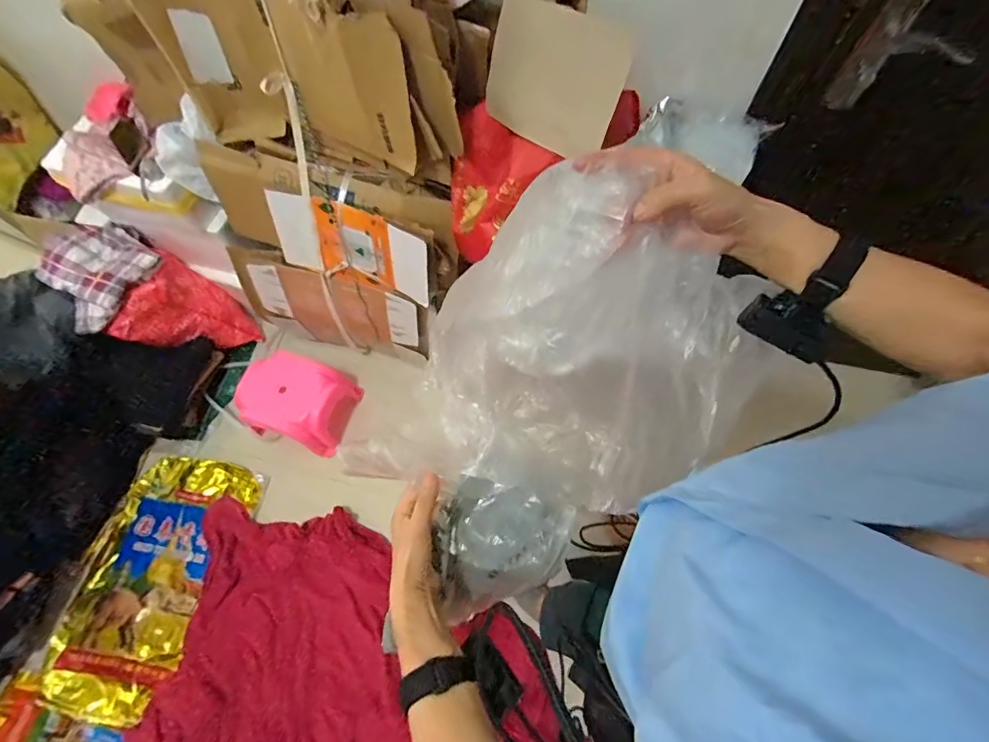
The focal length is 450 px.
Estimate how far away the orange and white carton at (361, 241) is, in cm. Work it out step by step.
Endpoints: (271, 218), (428, 267)
Physical span ≈ 39.1 cm
Apparent span = sqrt((428 - 271)^2 + (267 - 218)^2) = 164 px
Distance from the camera = focal length * physical span / apparent span = 450 * 39.1 / 164 = 107.3 cm
